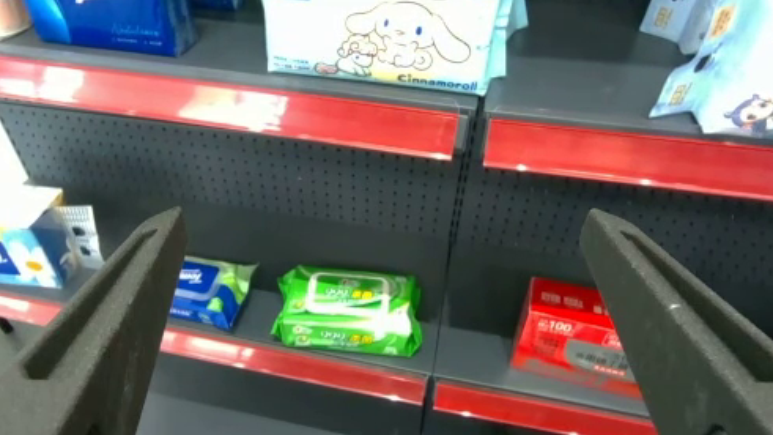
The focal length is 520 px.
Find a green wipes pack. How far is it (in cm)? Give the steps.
Location: (347, 311)
Edges: (284, 304), (414, 317)
Span in pixels = sqrt((414 - 284)^2 + (317 - 304)^2) = 131 px
True span: about 17.8 cm
Depth = focal length * true span / span in pixels = 520 * 17.8 / 131 = 70.7 cm
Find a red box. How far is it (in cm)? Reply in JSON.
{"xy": [567, 347], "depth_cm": 67.4}
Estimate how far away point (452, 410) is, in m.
0.716
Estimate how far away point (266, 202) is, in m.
0.795
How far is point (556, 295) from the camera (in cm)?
67.3
